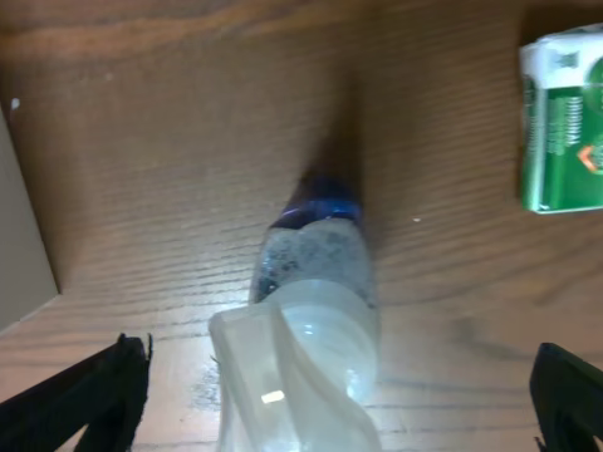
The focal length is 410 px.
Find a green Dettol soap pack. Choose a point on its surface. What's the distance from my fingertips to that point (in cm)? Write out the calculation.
Where the fingertips would meet: at (337, 373), depth ≈ 9.5 cm
Green Dettol soap pack: at (586, 67), depth ≈ 19.0 cm
Ahead = object depth - fingertip depth = 19.0 - 9.5 = 9.5 cm
Right of the fingertips ≈ 11.7 cm
Down from the fingertips ≈ -10.9 cm
Distance = √(ahead² + right² + down²) = √(9.5² + 11.7² + (-10.9)²) = 18.6 cm
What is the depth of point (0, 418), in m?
0.06
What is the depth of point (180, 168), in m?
0.23
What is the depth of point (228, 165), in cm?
23.0
